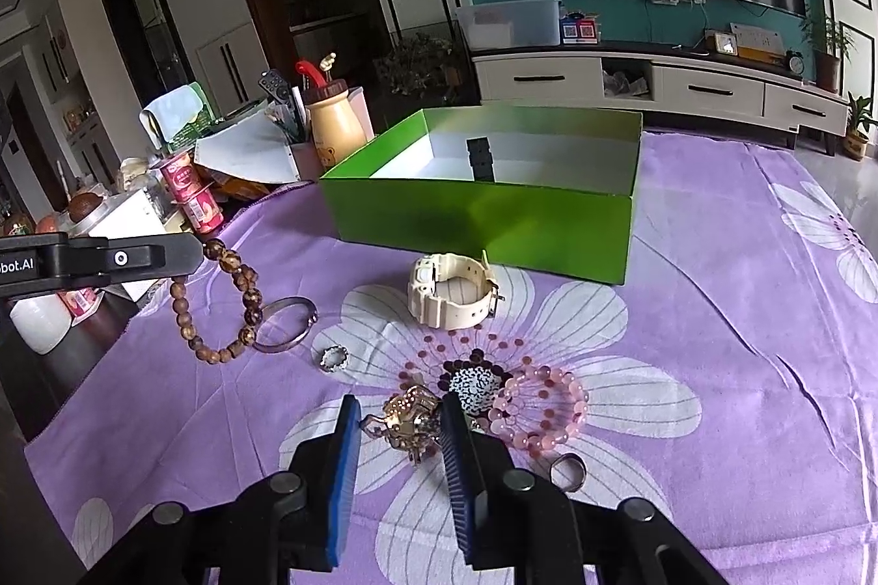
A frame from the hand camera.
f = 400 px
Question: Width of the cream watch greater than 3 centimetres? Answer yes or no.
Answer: Yes.

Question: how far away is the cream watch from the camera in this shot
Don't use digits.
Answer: Twenty-seven centimetres.

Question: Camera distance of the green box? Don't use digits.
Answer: Twenty-six centimetres.

